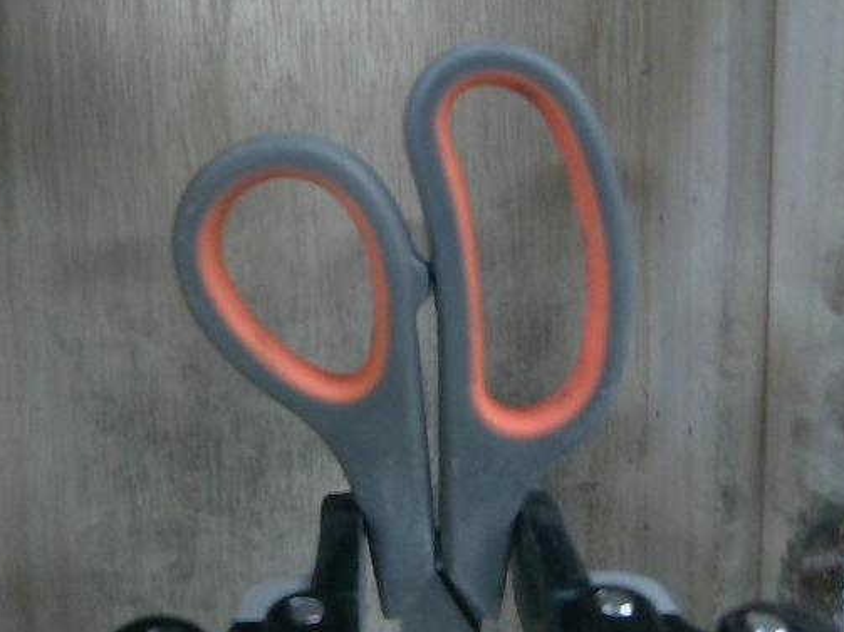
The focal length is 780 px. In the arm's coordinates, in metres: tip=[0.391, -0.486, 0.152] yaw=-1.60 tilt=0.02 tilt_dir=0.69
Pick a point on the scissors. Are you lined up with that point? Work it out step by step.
Scissors: at (440, 560)
Going straight down, the gripper lands at: (437, 542)
Error right in the picture ≈ 0.000 m
Error up in the picture ≈ 0.005 m (as if seen from straight overhead; perspective puts the point's pixel below the landing spot)
Picture right, in the arm's axes = (cos(yaw), sin(yaw)) = (cos(-1.60), sin(-1.60)) = (-0.029, -1.000)
Picture up, in the arm's axes = (-sin(yaw), cos(yaw)) = (1.000, -0.029)
Move = error right · picture right + error up · picture up = 0.000 · (-0.029, -1.000) + 0.005 · (1.000, -0.029) = (0.005, 0.000) m
New position = tip + move = (0.391, -0.486) + (0.005, 0.000) = (0.396, -0.486) m
Length of the move = √(0.005² + 0.000²) = 0.005 m
Lined up (within 0.02 m)? 0.005 < 0.02, so yes
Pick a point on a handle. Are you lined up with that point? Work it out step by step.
Handle: at (482, 490)
Going straight down, the gripper lands at: (437, 542)
Error right in the picture ≈ 0.007 m
Error up in the picture ≈ 0.019 m
Picture right, in the arm's axes = (cos(yaw), sin(yaw)) = (cos(-1.60), sin(-1.60)) = (-0.029, -1.000)
Picture up, in the arm's axes = (-sin(yaw), cos(yaw)) = (1.000, -0.029)
Move = error right · picture right + error up · picture up = 0.007 · (-0.029, -1.000) + 0.019 · (1.000, -0.029) = (0.019, -0.008) m
New position = tip + move = (0.391, -0.486) + (0.019, -0.008) = (0.410, -0.494) m
Length of the move = √(0.019² + (-0.008)²) = 0.021 m
Lined up (within 0.02 m)? 0.021 ≥ 0.02, so no
